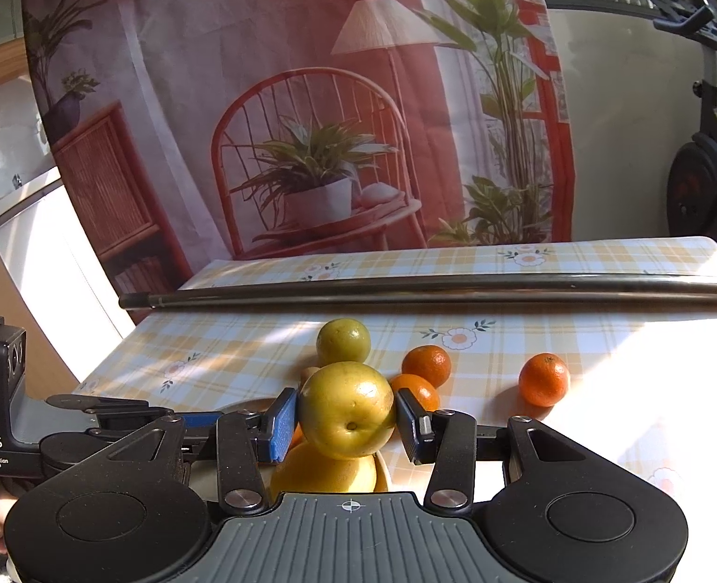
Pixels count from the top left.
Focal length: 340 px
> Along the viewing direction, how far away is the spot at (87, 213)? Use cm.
57.2 cm
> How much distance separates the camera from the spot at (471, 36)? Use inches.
23.9 in
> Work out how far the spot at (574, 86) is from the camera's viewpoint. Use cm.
90.0 cm
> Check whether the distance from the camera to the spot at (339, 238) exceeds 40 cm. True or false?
True
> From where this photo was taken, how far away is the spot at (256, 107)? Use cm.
59.3 cm
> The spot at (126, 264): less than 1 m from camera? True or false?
True
